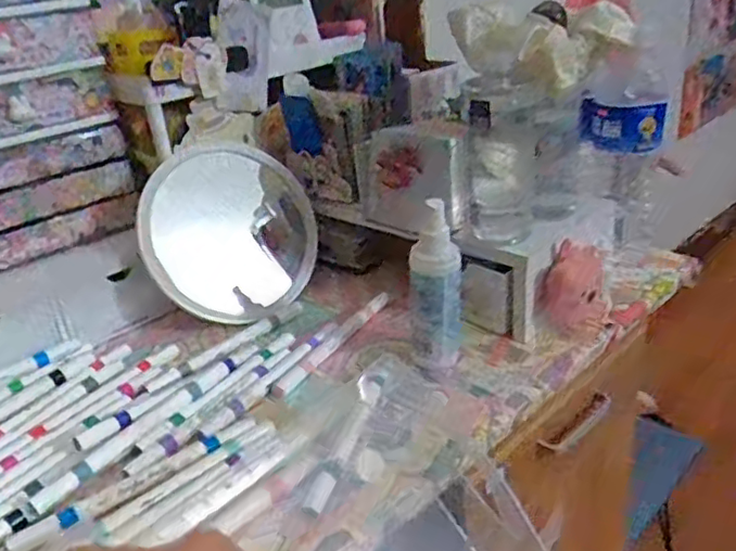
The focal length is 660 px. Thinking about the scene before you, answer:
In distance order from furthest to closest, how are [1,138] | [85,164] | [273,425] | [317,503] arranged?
1. [85,164]
2. [1,138]
3. [273,425]
4. [317,503]

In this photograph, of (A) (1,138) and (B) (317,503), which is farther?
(A) (1,138)

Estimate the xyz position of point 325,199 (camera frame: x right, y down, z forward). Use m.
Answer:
(-0.044, -0.078, 0.673)

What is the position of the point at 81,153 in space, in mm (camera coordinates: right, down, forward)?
(-264, -113, 612)

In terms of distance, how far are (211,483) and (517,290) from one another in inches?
11.15

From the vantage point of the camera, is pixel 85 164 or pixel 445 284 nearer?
pixel 445 284

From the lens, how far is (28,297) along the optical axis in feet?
1.866

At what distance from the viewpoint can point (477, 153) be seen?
0.547 metres

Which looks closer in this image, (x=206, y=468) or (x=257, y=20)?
(x=206, y=468)

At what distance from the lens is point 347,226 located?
67.2 centimetres

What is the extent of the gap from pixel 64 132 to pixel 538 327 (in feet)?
1.456

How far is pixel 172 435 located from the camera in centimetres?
46.5

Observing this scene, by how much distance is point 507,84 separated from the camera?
0.493 metres

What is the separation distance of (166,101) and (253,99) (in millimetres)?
93

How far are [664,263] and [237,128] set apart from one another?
1.458 feet

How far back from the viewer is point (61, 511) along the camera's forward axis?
0.406 metres

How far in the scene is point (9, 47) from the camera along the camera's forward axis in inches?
21.41

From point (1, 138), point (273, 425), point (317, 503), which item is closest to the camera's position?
point (317, 503)

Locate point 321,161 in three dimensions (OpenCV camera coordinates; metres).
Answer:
(-0.046, -0.113, 0.656)

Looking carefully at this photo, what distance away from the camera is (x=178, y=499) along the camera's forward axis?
0.409 m

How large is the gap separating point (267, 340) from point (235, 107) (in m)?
0.232

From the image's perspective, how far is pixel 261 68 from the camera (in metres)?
0.667

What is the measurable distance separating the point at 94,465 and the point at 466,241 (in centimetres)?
32.2
